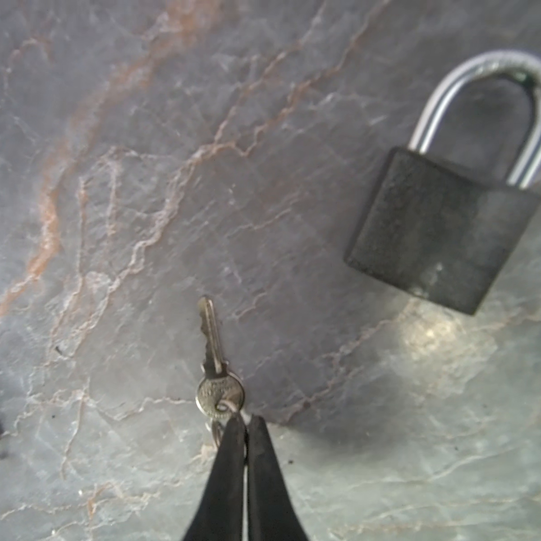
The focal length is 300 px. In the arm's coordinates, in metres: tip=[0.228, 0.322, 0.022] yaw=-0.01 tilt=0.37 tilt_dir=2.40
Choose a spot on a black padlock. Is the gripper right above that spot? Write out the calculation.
Black padlock: pixel (438, 228)
Where the gripper would land: (248, 411)
Offset right in the image ≈ 0.046 m
Offset up in the image ≈ 0.061 m
Image right, in the arm's axes = (cos(yaw), sin(yaw)) = (cos(-0.01), sin(-0.01)) = (1.000, -0.010)
Image up, in the arm's axes = (-sin(yaw), cos(yaw)) = (0.010, 1.000)
Move = offset right × image right + offset up × image up = 0.046 × (1.000, -0.010) + 0.061 × (0.010, 1.000) = (0.047, 0.061) m
New position = tip + move = (0.228, 0.322) + (0.047, 0.061) = (0.275, 0.383) m
Distance to move = √(0.047² + 0.061²) = 0.077 m
Lined up (within 0.02 m)? 0.077 ≥ 0.02, so no
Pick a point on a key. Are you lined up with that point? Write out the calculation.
Key: pixel (213, 343)
Where the gripper would land: (248, 411)
Offset right in the image ≈ -0.012 m
Offset up in the image ≈ 0.022 m
Image right, in the arm's axes = (cos(yaw), sin(yaw)) = (cos(-0.01), sin(-0.01)) = (1.000, -0.010)
Image up, in the arm's axes = (-sin(yaw), cos(yaw)) = (0.010, 1.000)
Move = offset right × image right + offset up × image up = -0.012 × (1.000, -0.010) + 0.022 × (0.010, 1.000) = (-0.012, 0.022) m
New position = tip + move = (0.228, 0.322) + (-0.012, 0.022) = (0.216, 0.344) m
Distance to move = √((-0.012)² + 0.022²) = 0.025 m
Lined up (within 0.02 m)? 0.025 ≥ 0.02, so no
